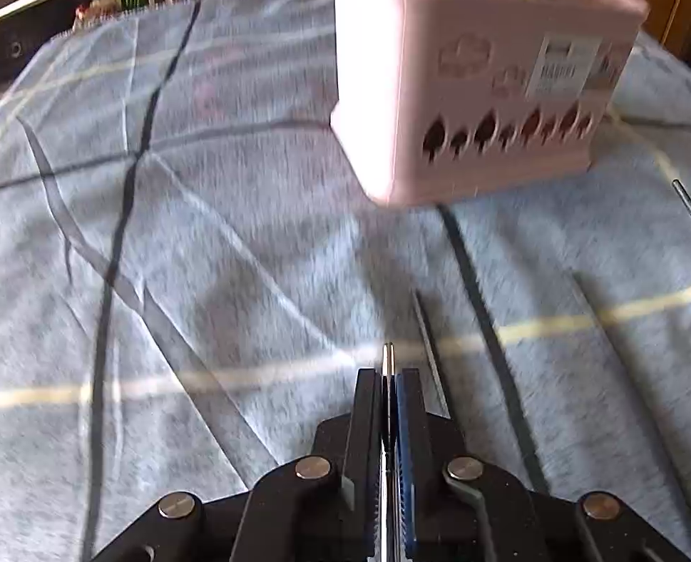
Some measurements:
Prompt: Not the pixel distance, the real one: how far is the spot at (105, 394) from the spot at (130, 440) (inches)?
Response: 0.9

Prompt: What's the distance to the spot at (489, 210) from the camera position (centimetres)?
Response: 20.8

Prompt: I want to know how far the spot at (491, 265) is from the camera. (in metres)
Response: 0.189

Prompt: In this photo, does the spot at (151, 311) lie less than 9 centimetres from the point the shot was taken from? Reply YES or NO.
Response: NO

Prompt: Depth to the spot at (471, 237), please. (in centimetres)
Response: 19.8

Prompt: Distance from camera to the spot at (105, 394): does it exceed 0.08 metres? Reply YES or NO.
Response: YES

